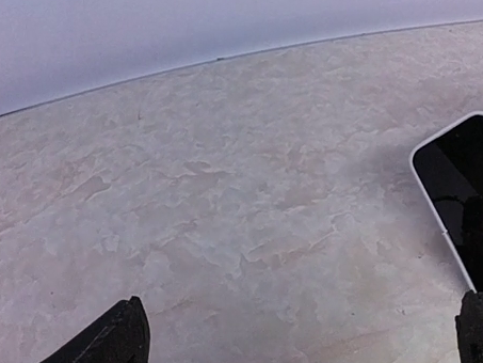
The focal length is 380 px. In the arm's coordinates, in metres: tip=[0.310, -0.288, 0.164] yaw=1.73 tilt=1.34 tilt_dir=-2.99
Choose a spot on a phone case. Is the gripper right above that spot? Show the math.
Phone case: at (477, 113)
Spot straight below the gripper: below the image
Gap right in the image ≈ 0.140 m
Gap up in the image ≈ 0.176 m
Image right, in the arm's axes = (cos(yaw), sin(yaw)) = (cos(1.73), sin(1.73)) = (-0.159, 0.987)
Image up, in the arm's axes = (-sin(yaw), cos(yaw)) = (-0.987, -0.159)
Move = gap right × image right + gap up × image up = 0.140 × (-0.159, 0.987) + 0.176 × (-0.987, -0.159) = (-0.196, 0.110) m
Goal = tip + move = (0.310, -0.288) + (-0.196, 0.110) = (0.114, -0.178) m
Length of the move = √((-0.196)² + 0.110²) = 0.225 m
Lined up (within 0.02 m)? 0.225 ≥ 0.02, so no
